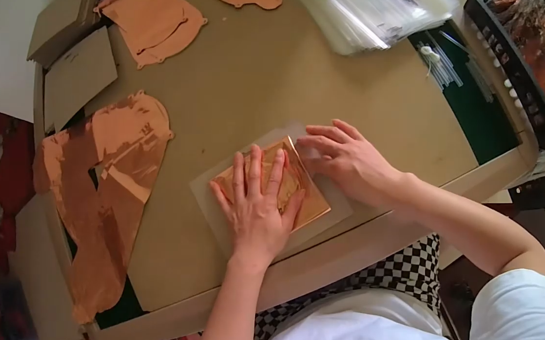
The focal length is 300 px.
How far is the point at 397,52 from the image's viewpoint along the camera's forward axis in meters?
0.43

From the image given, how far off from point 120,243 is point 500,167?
64.1 centimetres

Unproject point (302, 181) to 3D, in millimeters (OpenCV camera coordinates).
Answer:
(42, 16, 419)

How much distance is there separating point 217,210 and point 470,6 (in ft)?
1.95

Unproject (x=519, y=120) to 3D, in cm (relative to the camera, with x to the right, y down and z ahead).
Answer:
(41.5, -10.1, 37.7)

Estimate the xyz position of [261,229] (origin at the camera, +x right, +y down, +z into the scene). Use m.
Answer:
(-0.014, 0.078, 0.386)

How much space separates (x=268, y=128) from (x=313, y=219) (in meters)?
0.15

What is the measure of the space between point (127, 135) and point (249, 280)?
0.33 meters

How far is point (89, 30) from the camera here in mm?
534

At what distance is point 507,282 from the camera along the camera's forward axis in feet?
0.69

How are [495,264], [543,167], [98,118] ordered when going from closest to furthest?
[495,264] → [543,167] → [98,118]

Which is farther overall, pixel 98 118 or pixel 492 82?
pixel 98 118

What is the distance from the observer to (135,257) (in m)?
0.45

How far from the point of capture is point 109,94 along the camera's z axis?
50.8 centimetres

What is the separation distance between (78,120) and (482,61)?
2.540ft

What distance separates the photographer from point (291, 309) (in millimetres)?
568

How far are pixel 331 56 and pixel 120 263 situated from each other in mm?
492

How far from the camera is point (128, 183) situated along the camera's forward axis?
46.9 centimetres

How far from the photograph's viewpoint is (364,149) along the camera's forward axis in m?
0.37

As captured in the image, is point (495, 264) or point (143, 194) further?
point (143, 194)

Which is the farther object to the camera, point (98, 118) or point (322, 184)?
point (98, 118)

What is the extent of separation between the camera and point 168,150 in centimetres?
46.8

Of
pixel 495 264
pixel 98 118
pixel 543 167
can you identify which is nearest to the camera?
pixel 495 264
